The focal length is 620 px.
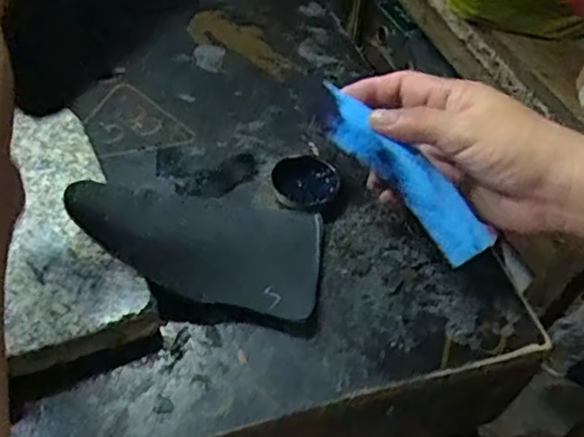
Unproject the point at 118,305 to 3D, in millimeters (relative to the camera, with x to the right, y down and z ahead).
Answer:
(-81, 41, 292)

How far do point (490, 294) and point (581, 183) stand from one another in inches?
2.96

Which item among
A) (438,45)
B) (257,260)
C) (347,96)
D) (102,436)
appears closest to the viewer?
(102,436)

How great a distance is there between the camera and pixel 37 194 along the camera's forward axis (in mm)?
335

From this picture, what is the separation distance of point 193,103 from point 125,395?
0.219 meters

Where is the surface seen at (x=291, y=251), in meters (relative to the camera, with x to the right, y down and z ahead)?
(0.000, 0.018, 0.345)

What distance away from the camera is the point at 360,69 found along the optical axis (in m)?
0.482

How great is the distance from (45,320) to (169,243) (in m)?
0.074

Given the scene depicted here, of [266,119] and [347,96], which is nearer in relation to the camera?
[347,96]

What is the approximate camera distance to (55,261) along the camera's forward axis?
306mm

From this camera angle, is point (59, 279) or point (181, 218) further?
point (181, 218)

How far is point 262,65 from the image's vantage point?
475 millimetres

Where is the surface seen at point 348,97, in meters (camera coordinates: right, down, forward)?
(0.034, -0.072, 0.373)

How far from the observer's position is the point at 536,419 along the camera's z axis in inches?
43.37

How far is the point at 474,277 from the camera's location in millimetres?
347

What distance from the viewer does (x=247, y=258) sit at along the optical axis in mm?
337

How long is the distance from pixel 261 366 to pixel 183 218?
0.098 meters

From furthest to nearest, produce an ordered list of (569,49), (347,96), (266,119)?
(569,49), (266,119), (347,96)

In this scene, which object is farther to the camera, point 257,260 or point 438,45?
point 438,45

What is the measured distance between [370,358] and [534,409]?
928 millimetres

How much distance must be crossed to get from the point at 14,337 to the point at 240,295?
0.105 meters

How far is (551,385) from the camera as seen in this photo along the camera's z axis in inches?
43.19

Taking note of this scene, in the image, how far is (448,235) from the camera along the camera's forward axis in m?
0.326
